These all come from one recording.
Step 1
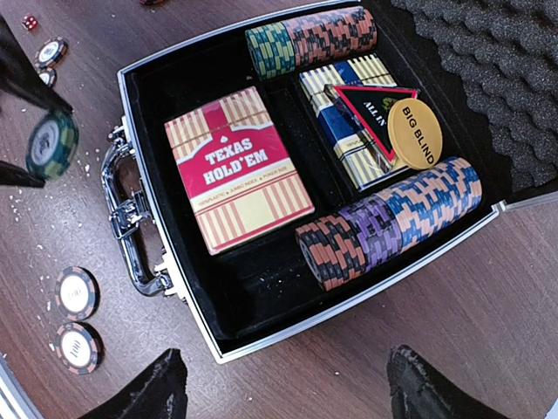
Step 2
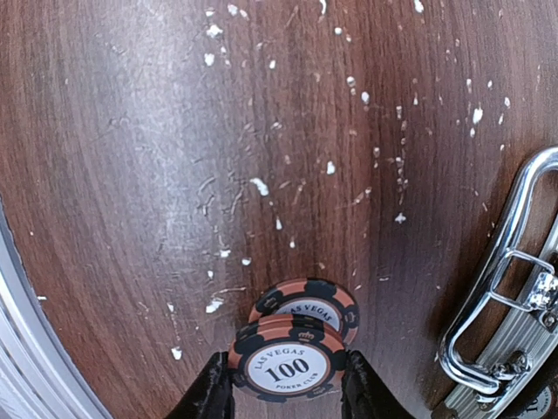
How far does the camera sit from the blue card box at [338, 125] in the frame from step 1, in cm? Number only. 18.3
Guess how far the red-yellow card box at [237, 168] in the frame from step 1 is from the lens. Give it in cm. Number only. 17.2
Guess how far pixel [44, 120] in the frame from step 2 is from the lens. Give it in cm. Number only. 7.7
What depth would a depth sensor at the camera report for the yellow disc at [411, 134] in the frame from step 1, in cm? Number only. 17.0
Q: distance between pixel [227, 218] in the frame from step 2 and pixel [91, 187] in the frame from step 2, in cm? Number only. 4.9
